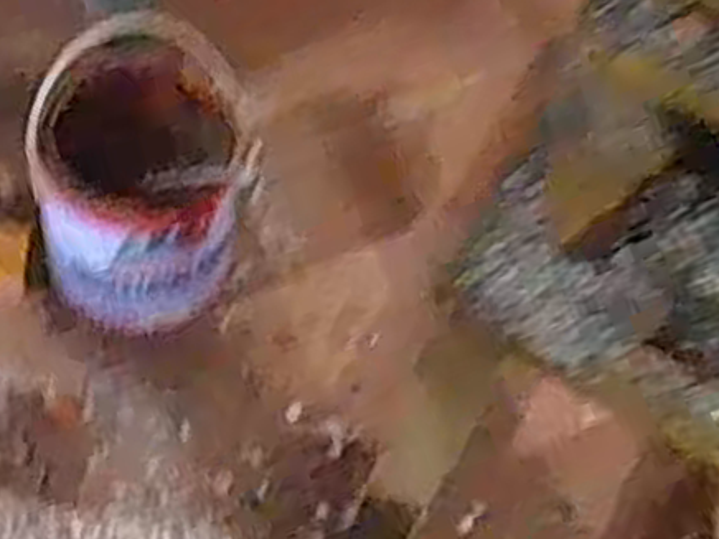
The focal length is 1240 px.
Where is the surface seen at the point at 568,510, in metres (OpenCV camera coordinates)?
(0.166, 0.193, 1.047)

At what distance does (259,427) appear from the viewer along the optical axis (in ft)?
3.461

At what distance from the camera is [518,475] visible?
104.8cm

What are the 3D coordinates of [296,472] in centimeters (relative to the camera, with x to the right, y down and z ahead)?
(-5.4, 16.5, 103.4)

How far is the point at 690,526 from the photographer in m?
1.042

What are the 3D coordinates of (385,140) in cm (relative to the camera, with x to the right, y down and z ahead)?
(2.3, -12.2, 117.6)

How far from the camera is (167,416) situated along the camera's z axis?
1.054 m

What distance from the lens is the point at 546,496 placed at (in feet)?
3.443

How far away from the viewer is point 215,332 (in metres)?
1.107

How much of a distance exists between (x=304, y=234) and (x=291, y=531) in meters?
0.280

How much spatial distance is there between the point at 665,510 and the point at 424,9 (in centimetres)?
64.5

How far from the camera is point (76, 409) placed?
104.0cm

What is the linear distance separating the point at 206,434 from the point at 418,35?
59.8 cm

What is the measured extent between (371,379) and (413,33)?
51.7cm

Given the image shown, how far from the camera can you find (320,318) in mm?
1111

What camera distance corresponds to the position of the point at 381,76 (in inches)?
56.40
